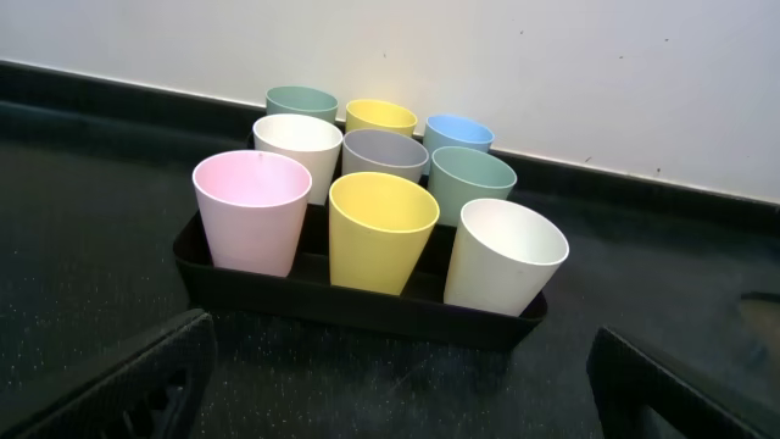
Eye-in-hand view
How wide is the pink cup seen at (251, 210), so I know how far to open the claw?
(A) 6.8 centimeters
(B) 17.0 centimeters
(C) 27.0 centimeters
(D) 10.7 centimeters
(A)
Say the depth of the black tray seen at (354, 304).
(A) 17.3 centimeters
(B) 27.2 centimeters
(B)
Depth of the pink cup seen at (251, 210) from the viewer?
(A) 11.3 centimeters
(B) 23.8 centimeters
(B)
